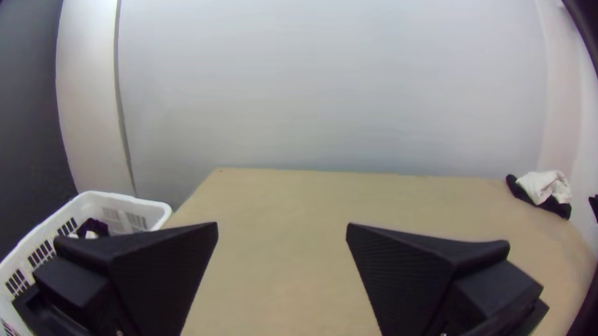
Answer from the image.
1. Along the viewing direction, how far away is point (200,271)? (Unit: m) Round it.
~0.08m
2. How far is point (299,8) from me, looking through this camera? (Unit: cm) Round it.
~47cm
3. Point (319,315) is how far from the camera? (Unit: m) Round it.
~0.21m
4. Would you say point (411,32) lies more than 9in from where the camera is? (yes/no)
Yes
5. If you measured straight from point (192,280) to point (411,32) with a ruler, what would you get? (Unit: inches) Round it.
~28in
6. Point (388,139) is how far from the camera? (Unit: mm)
~597mm
